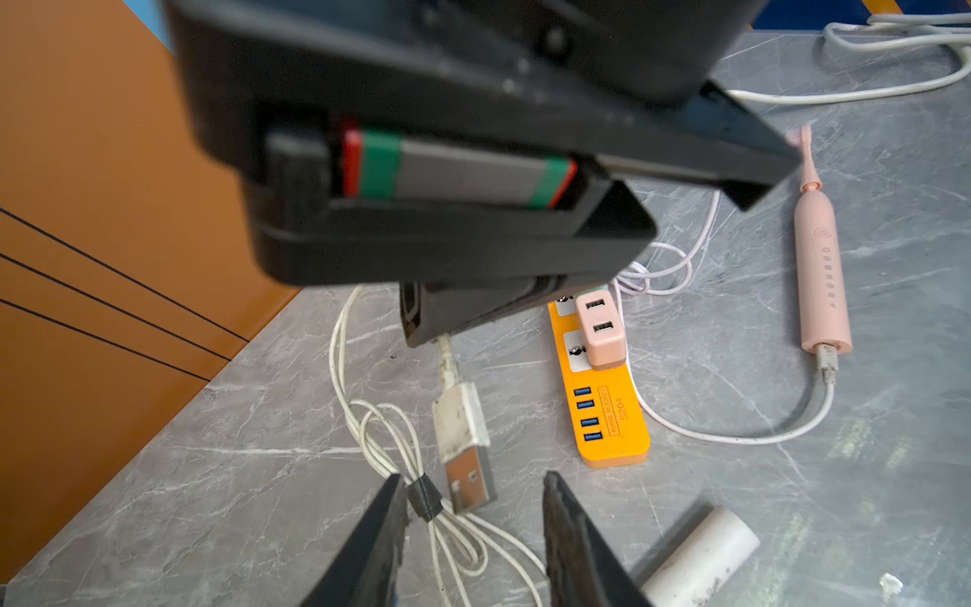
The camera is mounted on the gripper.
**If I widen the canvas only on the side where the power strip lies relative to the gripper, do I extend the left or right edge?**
right

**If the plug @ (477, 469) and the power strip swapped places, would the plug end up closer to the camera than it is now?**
no

